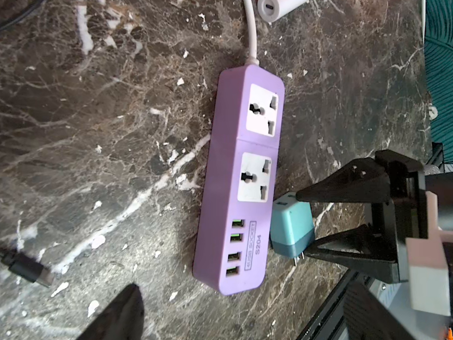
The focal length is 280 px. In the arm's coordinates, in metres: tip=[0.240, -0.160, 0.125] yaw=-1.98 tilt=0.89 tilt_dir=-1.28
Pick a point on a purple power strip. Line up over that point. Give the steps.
Purple power strip: pixel (229, 267)
Going straight down, the gripper lands at: (120, 231)
Error right in the picture: about 0.064 m
Error up in the picture: about -0.029 m
Picture right, in the arm's axes = (cos(yaw), sin(yaw)) = (cos(-1.98), sin(-1.98)) = (-0.398, -0.917)
Picture up, in the arm's axes = (-sin(yaw), cos(yaw)) = (0.917, -0.398)
Move = error right * picture right + error up * picture up = 0.064 * (-0.398, -0.917) + (-0.029) * (0.917, -0.398) = (-0.052, -0.047) m
Goal = tip + move = (0.240, -0.160) + (-0.052, -0.047) = (0.188, -0.207) m
Length of the move = sqrt((-0.052)^2 + (-0.047)^2) = 0.070 m
Lined up before the move (within 0.02 m)? 0.070 >= 0.02, so no
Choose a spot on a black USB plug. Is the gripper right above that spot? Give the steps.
Black USB plug: pixel (22, 265)
Going straight down, the gripper lands at: (120, 231)
Error right in the picture: about -0.050 m
Error up in the picture: about -0.006 m
Picture right, in the arm's axes = (cos(yaw), sin(yaw)) = (cos(-1.98), sin(-1.98)) = (-0.398, -0.917)
Picture up, in the arm's axes = (-sin(yaw), cos(yaw)) = (0.917, -0.398)
Move = error right * picture right + error up * picture up = -0.050 * (-0.398, -0.917) + (-0.006) * (0.917, -0.398) = (0.014, 0.048) m
Goal = tip + move = (0.240, -0.160) + (0.014, 0.048) = (0.254, -0.112) m
Length of the move = sqrt(0.014^2 + 0.048^2) = 0.050 m
Lined up (within 0.02 m)? 0.050 >= 0.02, so no
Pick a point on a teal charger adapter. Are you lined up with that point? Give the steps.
Teal charger adapter: pixel (293, 223)
Going straight down, the gripper lands at: (120, 231)
Error right in the picture: about 0.128 m
Error up in the picture: about -0.010 m, after correcting for the viewing angle (in raw pixels, the point is above the landing spot)
Picture right, in the arm's axes = (cos(yaw), sin(yaw)) = (cos(-1.98), sin(-1.98)) = (-0.398, -0.917)
Picture up, in the arm's axes = (-sin(yaw), cos(yaw)) = (0.917, -0.398)
Move = error right * picture right + error up * picture up = 0.128 * (-0.398, -0.917) + (-0.010) * (0.917, -0.398) = (-0.060, -0.113) m
Goal = tip + move = (0.240, -0.160) + (-0.060, -0.113) = (0.180, -0.273) m
Length of the move = sqrt((-0.060)^2 + (-0.113)^2) = 0.128 m
Lined up (within 0.02 m)? 0.128 >= 0.02, so no
